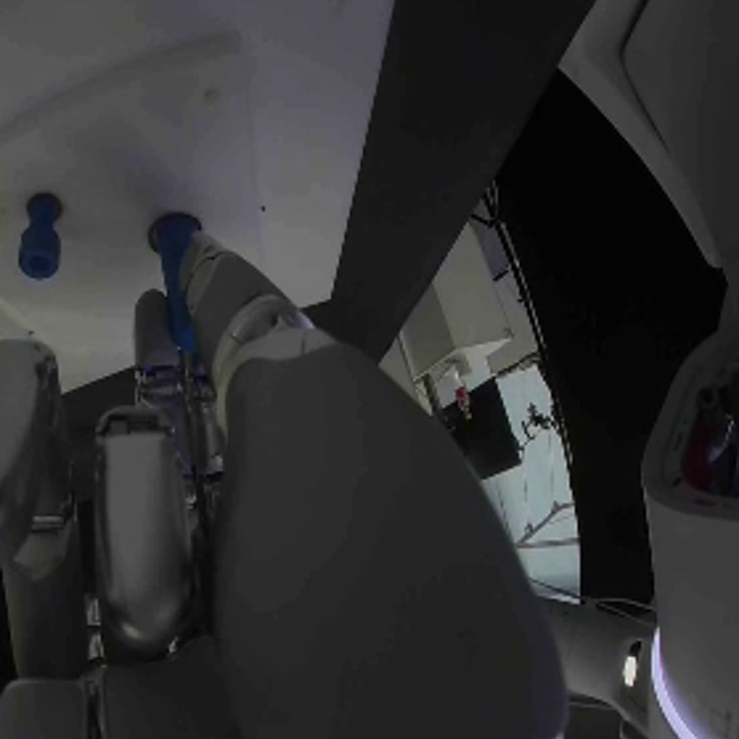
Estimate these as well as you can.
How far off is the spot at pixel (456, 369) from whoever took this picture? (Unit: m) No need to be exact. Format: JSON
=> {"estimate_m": 1.7}
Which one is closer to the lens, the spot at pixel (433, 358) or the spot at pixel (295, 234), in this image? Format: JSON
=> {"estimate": "spot at pixel (295, 234)"}
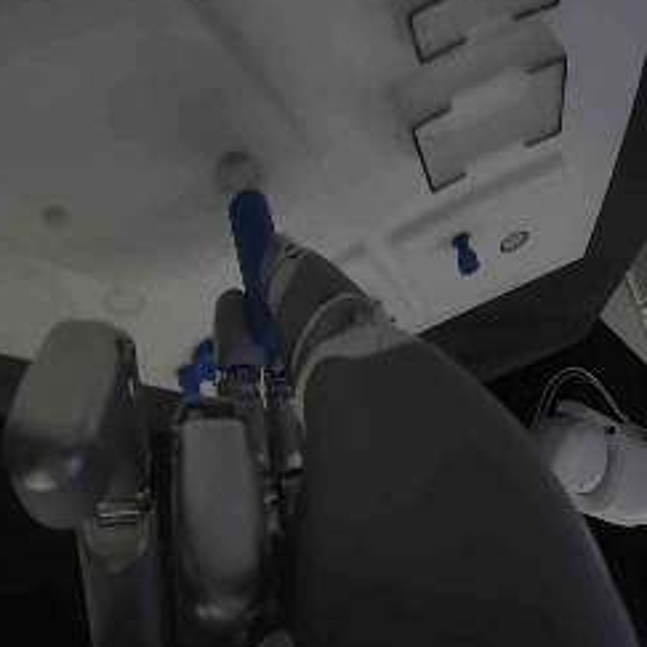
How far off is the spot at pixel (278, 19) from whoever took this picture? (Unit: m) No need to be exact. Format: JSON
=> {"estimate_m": 0.1}
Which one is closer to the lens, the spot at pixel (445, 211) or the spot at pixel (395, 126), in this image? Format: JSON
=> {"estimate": "spot at pixel (395, 126)"}
